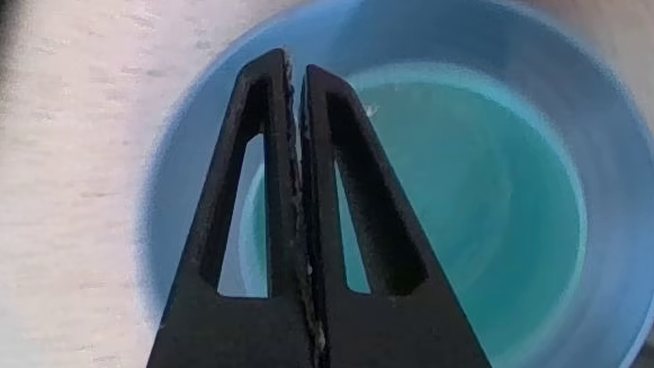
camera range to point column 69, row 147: 30 centimeters
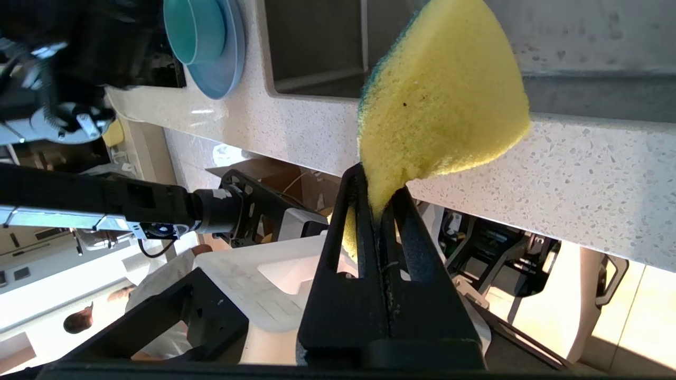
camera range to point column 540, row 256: 104 centimeters
